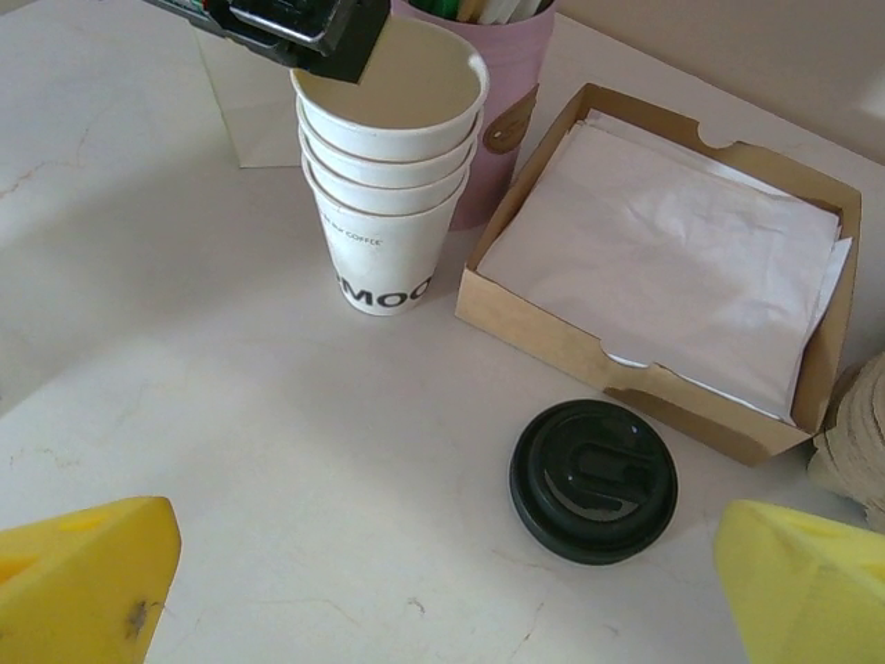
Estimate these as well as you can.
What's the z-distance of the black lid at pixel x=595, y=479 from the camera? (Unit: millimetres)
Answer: Roughly 285 mm.
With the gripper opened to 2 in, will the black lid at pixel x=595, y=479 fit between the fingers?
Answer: No
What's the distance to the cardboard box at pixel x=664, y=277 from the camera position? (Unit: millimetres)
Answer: I'd say 363 mm.
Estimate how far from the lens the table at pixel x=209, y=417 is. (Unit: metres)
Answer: It's roughly 0.320 m from the lens.
